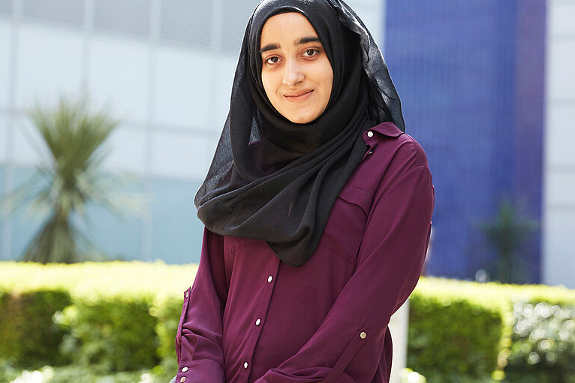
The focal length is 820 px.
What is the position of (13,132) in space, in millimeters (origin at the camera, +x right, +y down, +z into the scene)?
(-4050, -875, 12239)

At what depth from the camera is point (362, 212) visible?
1.73 metres

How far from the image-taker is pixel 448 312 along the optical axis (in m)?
5.83

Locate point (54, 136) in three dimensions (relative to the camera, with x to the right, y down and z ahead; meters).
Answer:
(-2.51, -0.60, 8.88)

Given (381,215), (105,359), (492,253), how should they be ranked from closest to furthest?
1. (381,215)
2. (105,359)
3. (492,253)

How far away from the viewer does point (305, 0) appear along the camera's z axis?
174 cm

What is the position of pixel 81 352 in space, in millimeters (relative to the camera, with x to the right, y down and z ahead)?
(-1444, 1128, 5811)

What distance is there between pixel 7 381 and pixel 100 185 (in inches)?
146

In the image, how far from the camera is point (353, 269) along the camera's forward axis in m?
1.72

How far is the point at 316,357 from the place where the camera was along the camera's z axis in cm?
159

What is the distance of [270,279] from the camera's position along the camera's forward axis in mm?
1745

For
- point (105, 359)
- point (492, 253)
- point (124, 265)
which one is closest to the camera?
point (105, 359)

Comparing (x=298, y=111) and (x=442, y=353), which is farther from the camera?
(x=442, y=353)

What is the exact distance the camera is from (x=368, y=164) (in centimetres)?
175

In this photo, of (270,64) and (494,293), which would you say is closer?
(270,64)

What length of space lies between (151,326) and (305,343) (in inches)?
157

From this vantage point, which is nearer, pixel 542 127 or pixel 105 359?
pixel 105 359

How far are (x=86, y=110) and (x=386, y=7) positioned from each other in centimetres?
1707

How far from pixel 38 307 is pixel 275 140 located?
4.56m

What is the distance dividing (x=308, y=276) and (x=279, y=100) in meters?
0.39

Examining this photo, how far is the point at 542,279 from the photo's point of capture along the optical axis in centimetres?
1870

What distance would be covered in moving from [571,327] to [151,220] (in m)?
8.25

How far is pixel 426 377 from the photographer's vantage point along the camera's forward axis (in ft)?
19.2
